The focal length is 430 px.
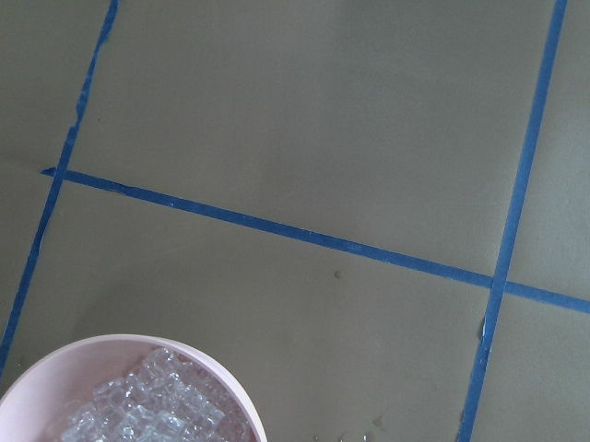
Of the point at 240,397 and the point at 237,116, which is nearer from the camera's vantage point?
the point at 240,397

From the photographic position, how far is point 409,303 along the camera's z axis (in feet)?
1.174

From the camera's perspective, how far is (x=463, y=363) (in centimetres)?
34.9

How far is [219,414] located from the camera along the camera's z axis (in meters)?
0.320

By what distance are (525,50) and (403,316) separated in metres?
0.255

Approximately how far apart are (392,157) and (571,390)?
0.238 metres

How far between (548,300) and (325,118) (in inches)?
9.51

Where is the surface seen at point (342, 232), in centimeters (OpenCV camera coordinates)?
(4.0, 1.1, 36.9)

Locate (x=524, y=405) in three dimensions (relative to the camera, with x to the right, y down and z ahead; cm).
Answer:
(18.4, 15.0, 34.2)

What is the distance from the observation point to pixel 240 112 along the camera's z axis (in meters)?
0.388

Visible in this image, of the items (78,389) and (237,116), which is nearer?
(78,389)

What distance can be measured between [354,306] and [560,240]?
0.179m

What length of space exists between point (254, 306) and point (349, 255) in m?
0.093

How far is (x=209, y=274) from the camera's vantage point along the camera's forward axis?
1.231ft

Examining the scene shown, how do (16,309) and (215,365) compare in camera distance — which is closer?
(215,365)

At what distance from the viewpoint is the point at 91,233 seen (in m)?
0.388

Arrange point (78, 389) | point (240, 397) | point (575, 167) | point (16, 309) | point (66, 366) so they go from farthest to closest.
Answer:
point (16, 309), point (575, 167), point (78, 389), point (66, 366), point (240, 397)

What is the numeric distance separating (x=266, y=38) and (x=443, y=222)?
0.231 m

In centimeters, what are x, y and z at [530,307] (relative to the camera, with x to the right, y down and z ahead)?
(19.2, 7.2, 34.9)

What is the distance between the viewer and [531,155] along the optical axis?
0.362m

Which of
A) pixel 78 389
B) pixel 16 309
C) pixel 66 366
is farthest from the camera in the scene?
pixel 16 309

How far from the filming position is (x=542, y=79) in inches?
14.47

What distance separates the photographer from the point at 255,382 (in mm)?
362
